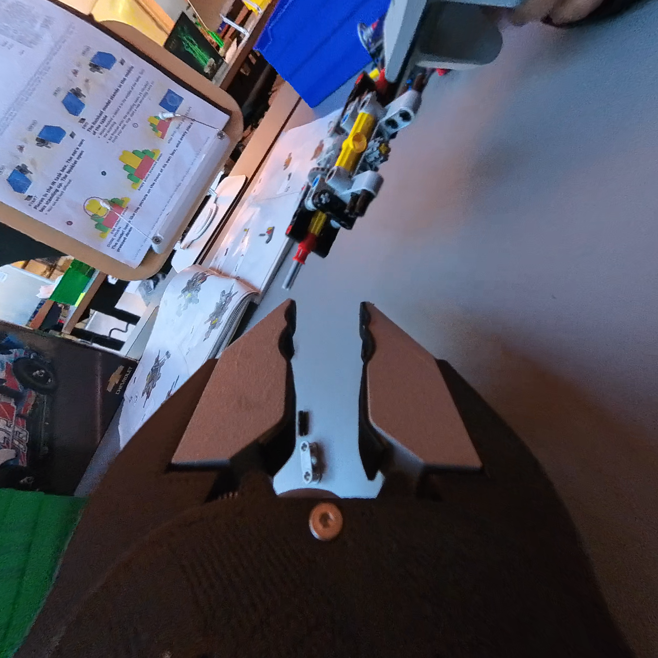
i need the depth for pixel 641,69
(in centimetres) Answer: around 13.8cm
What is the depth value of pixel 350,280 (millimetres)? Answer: around 214mm
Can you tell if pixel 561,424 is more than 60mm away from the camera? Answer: yes
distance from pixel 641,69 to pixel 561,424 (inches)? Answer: around 7.2in
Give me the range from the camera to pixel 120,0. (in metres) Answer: around 4.996m
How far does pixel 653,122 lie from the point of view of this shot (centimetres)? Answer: around 12.5cm
